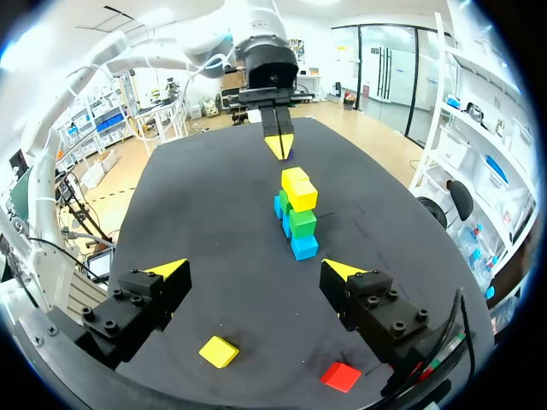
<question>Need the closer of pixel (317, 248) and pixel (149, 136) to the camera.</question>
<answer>pixel (317, 248)</answer>
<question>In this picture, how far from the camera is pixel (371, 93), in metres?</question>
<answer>3.09</answer>
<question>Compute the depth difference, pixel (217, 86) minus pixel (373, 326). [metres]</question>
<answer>3.29</answer>
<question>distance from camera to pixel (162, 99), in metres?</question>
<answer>1.62</answer>
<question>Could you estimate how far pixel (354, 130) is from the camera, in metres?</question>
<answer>2.60</answer>
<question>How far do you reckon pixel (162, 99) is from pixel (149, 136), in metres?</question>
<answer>1.81</answer>
